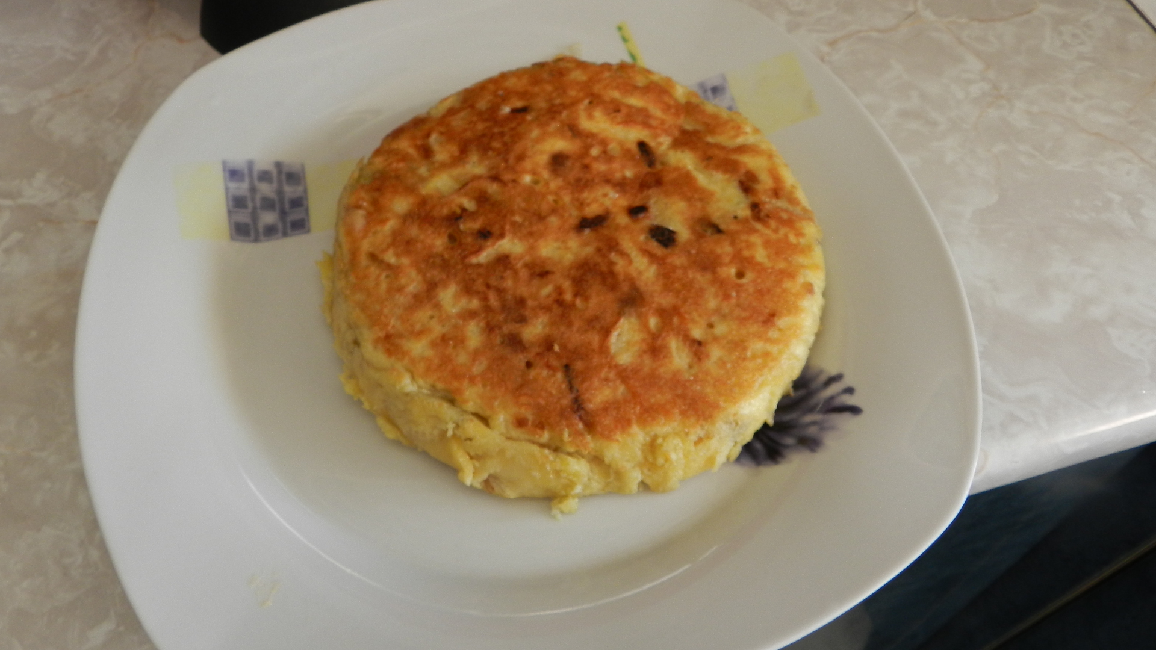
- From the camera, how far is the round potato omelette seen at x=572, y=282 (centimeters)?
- Roughly 31.1 cm
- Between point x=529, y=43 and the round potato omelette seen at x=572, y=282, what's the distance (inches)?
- Roughly 5.1 in
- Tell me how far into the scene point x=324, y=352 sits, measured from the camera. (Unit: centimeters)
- Roughly 33.6 cm
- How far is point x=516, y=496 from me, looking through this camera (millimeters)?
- Roughly 305 mm
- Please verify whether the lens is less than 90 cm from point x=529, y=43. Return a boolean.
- True
